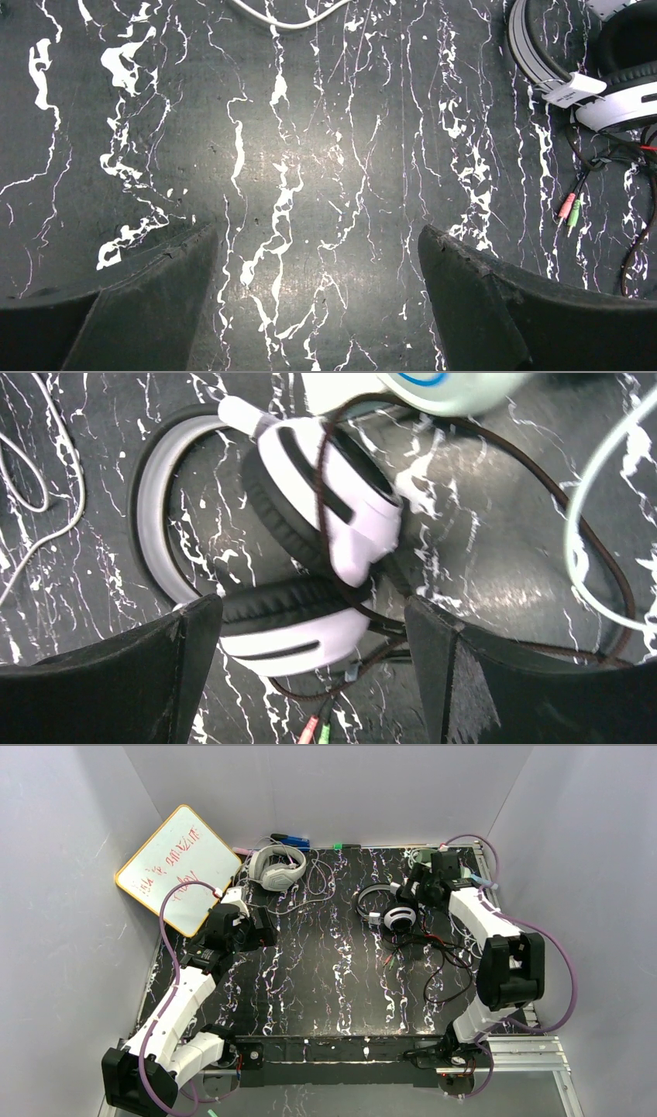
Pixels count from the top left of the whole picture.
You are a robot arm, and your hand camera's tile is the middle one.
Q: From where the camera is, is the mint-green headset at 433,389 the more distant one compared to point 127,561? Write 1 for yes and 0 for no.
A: 0
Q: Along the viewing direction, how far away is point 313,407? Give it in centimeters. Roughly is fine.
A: Approximately 21 cm.
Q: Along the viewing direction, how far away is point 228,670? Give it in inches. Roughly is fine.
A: 12 in from the camera.
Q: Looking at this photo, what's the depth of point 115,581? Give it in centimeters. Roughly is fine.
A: Close to 33 cm.
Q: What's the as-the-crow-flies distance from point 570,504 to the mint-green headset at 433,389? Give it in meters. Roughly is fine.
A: Around 0.13 m, point to point.
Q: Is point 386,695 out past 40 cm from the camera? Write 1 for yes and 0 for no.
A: 0
